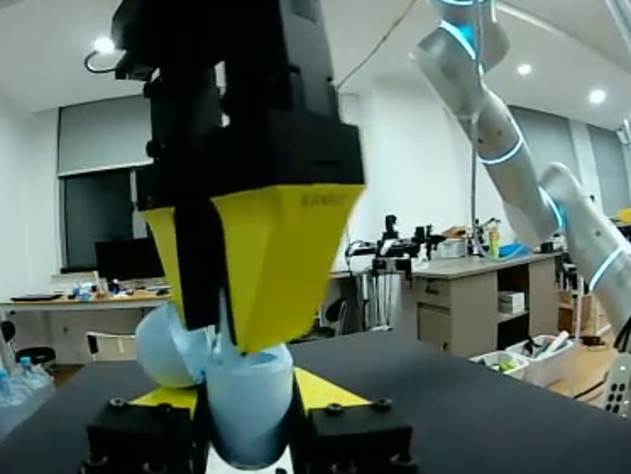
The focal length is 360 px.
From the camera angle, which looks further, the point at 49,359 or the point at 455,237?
the point at 455,237

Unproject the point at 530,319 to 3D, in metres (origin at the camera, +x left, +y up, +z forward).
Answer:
(-1.434, -0.518, 1.988)

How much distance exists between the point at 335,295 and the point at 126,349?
1.801 metres

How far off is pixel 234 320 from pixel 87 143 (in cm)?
344.6

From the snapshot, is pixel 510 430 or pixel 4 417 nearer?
pixel 510 430

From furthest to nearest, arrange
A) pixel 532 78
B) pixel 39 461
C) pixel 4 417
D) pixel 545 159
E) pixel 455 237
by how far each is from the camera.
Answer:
pixel 545 159 → pixel 532 78 → pixel 455 237 → pixel 4 417 → pixel 39 461

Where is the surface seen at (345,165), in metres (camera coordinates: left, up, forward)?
(-0.006, 0.014, 0.071)

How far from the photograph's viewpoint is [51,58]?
1752 mm

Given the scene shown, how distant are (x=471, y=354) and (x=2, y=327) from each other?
111.45 inches

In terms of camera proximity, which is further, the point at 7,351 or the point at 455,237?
the point at 455,237

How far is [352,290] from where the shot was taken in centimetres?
283.9

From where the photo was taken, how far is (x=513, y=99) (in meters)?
3.578

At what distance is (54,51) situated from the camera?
5.539ft

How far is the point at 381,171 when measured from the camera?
3.165 metres

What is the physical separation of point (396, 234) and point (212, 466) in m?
2.227

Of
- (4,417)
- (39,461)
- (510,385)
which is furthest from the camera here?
(4,417)

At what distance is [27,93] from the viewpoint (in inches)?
80.95

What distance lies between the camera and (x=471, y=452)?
27.6cm

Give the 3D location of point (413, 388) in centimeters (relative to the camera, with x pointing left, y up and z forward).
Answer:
(-14.5, -20.9, 45.8)

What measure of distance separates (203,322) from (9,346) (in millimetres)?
2644

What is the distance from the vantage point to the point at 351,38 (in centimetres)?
237.1

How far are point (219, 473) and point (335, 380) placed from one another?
0.279 m

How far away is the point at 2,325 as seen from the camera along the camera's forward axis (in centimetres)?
153.9
